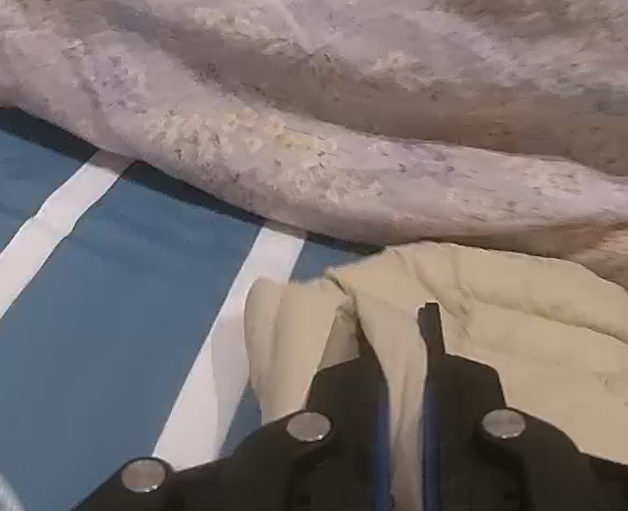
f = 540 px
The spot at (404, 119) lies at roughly 307 millimetres from the camera.
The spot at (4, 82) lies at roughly 310 millimetres from the camera.
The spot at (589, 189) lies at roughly 303 millimetres from the camera.
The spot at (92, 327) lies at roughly 261 millimetres from the camera.
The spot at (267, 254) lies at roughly 324 millimetres from the camera.
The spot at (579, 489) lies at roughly 62 millimetres from the camera.
